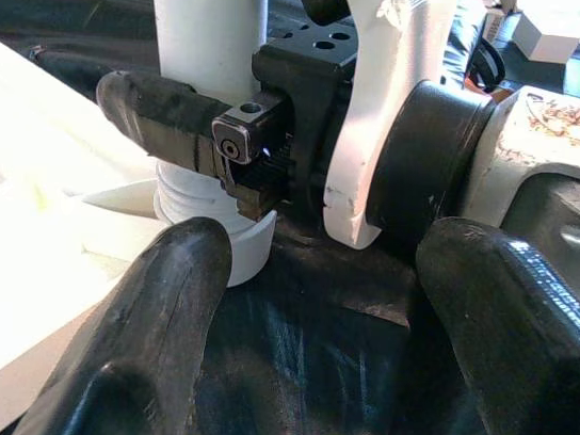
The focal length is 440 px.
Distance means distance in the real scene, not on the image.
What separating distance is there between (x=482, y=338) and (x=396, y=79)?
0.176 ft

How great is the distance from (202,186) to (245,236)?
0.088ft

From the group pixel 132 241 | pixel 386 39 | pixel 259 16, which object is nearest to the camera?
pixel 386 39

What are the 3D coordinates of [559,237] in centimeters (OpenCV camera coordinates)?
(5.5, 0.4, 8.8)

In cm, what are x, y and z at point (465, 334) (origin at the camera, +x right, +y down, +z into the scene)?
(3.2, 2.1, 7.8)

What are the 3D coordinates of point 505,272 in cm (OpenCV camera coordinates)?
(3.4, 0.9, 6.8)

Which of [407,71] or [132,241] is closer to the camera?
[407,71]

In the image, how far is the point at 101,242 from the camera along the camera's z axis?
6.15 inches

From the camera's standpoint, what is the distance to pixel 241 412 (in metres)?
0.137

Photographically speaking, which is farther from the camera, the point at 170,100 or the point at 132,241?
the point at 132,241

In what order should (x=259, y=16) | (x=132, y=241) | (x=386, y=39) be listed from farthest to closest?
(x=132, y=241)
(x=259, y=16)
(x=386, y=39)

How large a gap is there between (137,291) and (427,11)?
0.260 feet

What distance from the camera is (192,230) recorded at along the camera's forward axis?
9.3cm

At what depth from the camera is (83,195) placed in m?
0.157

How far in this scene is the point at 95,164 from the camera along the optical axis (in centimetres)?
18.5

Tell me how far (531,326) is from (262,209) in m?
0.071

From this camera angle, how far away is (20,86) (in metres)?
0.208

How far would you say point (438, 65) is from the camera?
11.2cm

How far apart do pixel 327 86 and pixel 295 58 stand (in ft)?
0.037

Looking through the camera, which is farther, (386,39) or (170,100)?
(170,100)

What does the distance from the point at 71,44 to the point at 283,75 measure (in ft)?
0.819

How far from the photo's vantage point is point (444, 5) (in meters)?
0.095

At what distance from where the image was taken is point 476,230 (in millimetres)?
78
